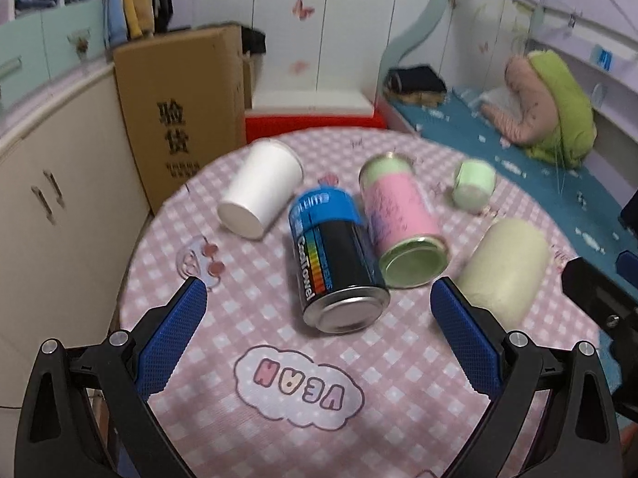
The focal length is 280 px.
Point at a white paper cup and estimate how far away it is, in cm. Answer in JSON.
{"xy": [260, 192], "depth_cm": 26.4}
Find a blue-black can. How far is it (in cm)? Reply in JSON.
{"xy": [334, 266], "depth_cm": 18.8}
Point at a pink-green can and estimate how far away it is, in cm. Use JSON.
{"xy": [398, 220], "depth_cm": 22.7}
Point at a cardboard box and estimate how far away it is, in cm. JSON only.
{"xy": [184, 105], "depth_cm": 87.0}
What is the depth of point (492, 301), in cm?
16.3
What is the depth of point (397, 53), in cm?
149.0
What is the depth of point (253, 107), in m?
1.330
